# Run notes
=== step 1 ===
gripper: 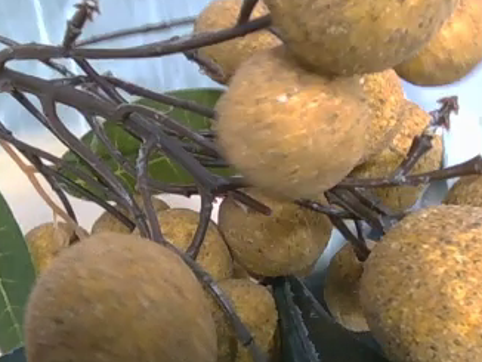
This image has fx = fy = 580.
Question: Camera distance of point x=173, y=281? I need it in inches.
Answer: The photo places point x=173, y=281 at a depth of 2.9 inches.

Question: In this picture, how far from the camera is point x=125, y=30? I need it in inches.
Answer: Point x=125, y=30 lies at roughly 19.6 inches from the camera.

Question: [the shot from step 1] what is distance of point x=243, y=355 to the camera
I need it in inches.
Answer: The distance between the lens and point x=243, y=355 is 4.3 inches.

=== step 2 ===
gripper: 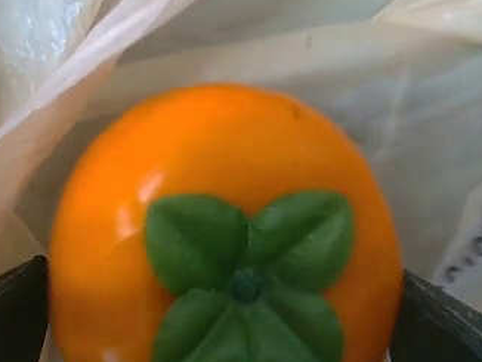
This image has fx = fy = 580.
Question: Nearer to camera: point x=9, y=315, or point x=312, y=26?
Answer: Looking at point x=9, y=315 and point x=312, y=26, the camera sits closer to point x=9, y=315.

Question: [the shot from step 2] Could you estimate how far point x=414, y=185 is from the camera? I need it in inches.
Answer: The z-distance from the camera to point x=414, y=185 is 7.1 inches.

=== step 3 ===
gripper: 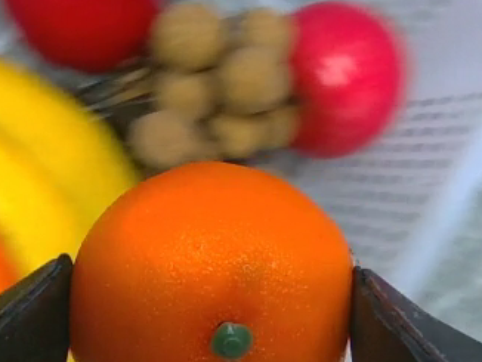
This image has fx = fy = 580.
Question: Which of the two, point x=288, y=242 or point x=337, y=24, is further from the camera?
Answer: Of point x=288, y=242 and point x=337, y=24, the one with the larger depth is point x=337, y=24.

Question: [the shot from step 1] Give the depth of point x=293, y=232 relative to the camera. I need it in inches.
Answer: Point x=293, y=232 sits 4.8 inches from the camera.

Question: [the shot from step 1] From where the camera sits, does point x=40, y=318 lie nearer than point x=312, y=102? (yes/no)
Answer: Yes

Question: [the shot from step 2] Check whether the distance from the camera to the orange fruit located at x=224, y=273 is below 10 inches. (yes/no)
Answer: Yes

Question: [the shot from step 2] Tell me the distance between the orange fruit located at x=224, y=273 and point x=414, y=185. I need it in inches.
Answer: Going straight from the orange fruit located at x=224, y=273 to point x=414, y=185 covers 3.7 inches.

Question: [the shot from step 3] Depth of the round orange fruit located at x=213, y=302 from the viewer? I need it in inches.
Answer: From the lens, the round orange fruit located at x=213, y=302 is about 4.8 inches away.

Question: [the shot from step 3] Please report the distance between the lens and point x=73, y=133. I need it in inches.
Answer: The camera is separated from point x=73, y=133 by 9.1 inches.

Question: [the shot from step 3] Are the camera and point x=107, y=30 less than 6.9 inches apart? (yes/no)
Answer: No

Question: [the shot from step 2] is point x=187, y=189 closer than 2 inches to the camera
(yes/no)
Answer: No

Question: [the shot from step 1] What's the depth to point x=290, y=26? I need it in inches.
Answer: Point x=290, y=26 has a depth from the camera of 3.3 inches.

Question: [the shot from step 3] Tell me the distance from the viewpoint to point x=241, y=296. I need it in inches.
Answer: The camera is separated from point x=241, y=296 by 4.8 inches.

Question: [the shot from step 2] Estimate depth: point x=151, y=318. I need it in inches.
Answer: The camera is separated from point x=151, y=318 by 4.2 inches.

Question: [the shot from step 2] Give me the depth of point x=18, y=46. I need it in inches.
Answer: The camera sees point x=18, y=46 at a depth of 4.3 inches.

